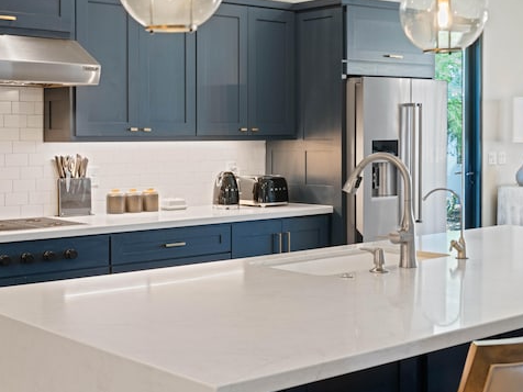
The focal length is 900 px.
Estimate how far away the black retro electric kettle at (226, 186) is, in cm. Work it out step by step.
Edges: (226, 170), (226, 206)
Actual span ≈ 23.5 cm
Span in the image = 206 - 170 = 36 px
Distance from the camera = focal length * actual span / span in the image = 900 * 23.5 / 36 = 587.5 cm
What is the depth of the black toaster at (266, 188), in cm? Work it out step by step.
Edges: (238, 191), (288, 190)
Actual span ≈ 33.3 cm
Span in the image = sqrt((288 - 238)^2 + (191 - 190)^2) = 50 px
Distance from the camera = focal length * actual span / span in the image = 900 * 33.3 / 50 = 599.4 cm
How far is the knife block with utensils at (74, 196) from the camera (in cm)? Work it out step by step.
Edges: (74, 177), (74, 216)
Actual span ≈ 23.4 cm
Span in the image = 216 - 177 = 39 px
Distance from the camera = focal length * actual span / span in the image = 900 * 23.4 / 39 = 540.0 cm
